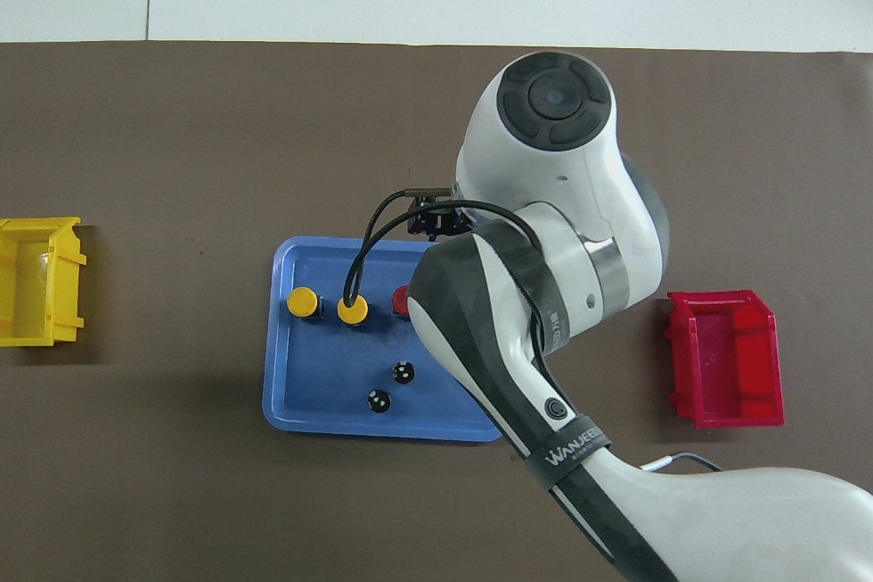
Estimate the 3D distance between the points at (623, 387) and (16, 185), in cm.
90.7
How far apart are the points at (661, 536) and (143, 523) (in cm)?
71.1
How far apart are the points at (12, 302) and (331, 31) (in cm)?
59.7
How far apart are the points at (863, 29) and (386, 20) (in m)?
0.711
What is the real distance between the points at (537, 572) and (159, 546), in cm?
50.6
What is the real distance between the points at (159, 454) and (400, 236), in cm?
44.8
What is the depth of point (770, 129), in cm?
88.3
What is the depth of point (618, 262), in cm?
38.3
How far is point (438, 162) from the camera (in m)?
0.880
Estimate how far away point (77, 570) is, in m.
0.811
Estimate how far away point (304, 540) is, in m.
0.820
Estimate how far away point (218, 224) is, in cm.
87.5
